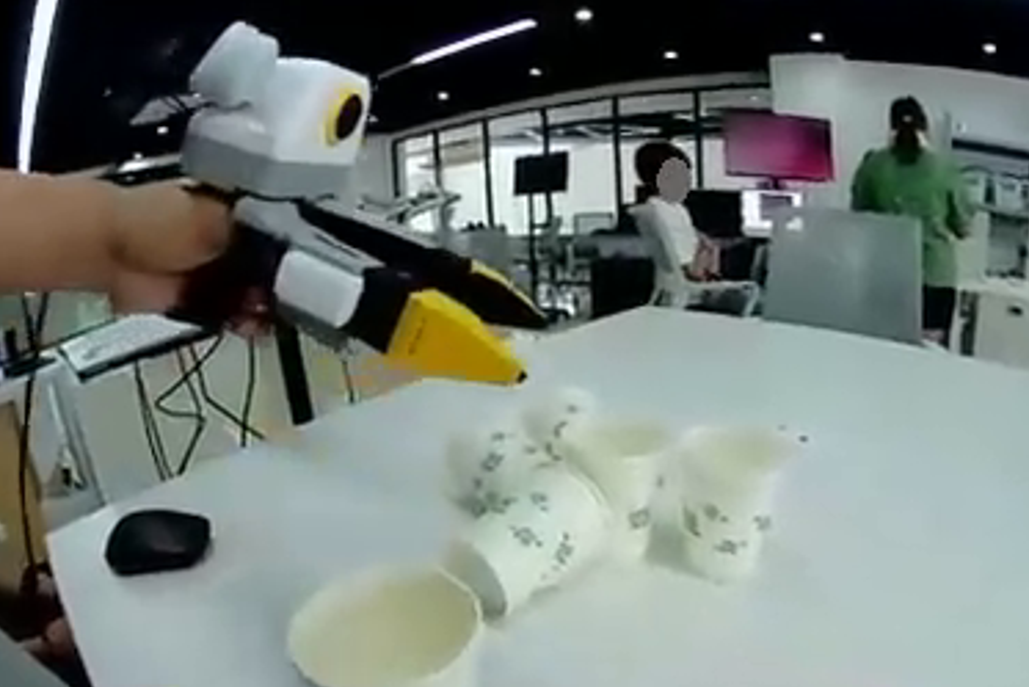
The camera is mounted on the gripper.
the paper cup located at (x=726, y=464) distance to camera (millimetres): 334
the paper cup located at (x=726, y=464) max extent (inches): 3.9
